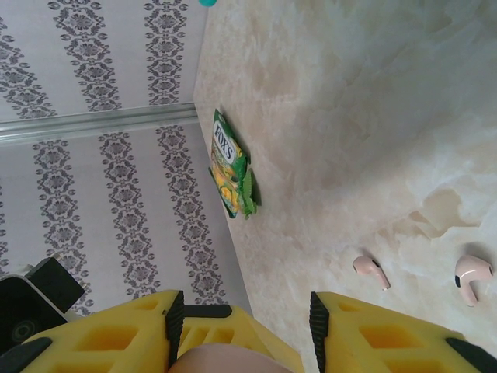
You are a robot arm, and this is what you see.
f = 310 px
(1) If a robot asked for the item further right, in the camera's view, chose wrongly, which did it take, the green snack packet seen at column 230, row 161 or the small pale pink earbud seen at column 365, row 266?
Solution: The green snack packet
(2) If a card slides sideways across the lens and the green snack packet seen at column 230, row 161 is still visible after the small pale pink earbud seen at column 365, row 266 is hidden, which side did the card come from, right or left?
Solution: Right
